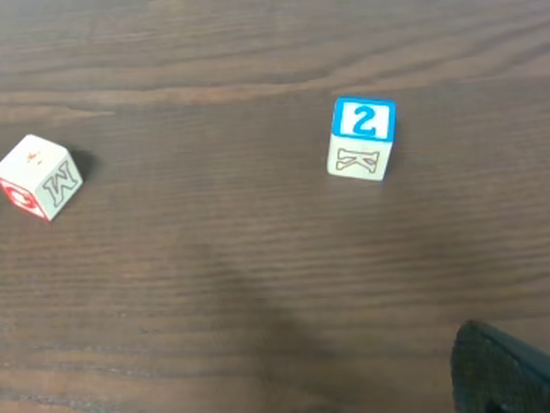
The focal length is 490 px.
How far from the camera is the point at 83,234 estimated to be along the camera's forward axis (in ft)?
0.816

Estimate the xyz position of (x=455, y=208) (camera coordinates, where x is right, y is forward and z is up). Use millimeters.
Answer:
(89, 258, -1)

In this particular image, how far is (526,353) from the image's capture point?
8.4cm

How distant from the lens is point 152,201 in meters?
0.261

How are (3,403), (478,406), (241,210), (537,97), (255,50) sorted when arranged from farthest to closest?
(255,50) > (537,97) > (241,210) > (3,403) > (478,406)

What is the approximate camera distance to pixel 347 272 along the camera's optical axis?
0.779 ft

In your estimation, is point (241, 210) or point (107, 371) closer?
point (107, 371)

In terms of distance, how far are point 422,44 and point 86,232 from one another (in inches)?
9.70

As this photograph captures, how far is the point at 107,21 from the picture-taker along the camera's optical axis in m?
0.363

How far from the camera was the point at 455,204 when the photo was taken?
0.851ft

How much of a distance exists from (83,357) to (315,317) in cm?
10.5

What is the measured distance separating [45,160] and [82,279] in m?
0.065

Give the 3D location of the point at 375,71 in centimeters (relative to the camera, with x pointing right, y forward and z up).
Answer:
(6.3, 31.9, 8.6)

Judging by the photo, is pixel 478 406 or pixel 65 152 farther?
pixel 65 152

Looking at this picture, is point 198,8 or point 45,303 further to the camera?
point 198,8

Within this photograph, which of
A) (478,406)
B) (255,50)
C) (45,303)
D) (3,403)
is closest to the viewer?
(478,406)

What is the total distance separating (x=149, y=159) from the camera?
10.97 inches

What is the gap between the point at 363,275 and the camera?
236 millimetres

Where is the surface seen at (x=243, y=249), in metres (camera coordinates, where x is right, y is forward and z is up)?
(-0.016, 0.244, -0.021)

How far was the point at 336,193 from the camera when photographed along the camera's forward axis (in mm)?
264

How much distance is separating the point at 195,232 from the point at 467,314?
0.129 m

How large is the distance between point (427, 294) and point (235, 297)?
0.085m

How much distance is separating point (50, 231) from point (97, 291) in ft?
0.158
